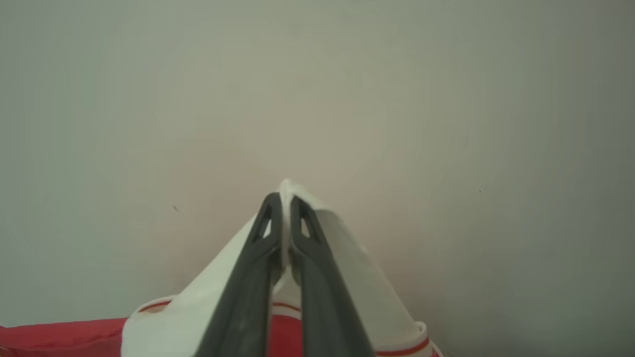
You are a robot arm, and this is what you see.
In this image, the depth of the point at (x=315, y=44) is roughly 225 mm.
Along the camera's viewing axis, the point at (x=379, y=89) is 230 mm out.
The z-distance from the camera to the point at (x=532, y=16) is 204 mm.
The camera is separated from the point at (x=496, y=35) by 210 mm.
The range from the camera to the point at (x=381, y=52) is 218 mm.
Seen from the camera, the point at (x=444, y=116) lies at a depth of 236 mm.
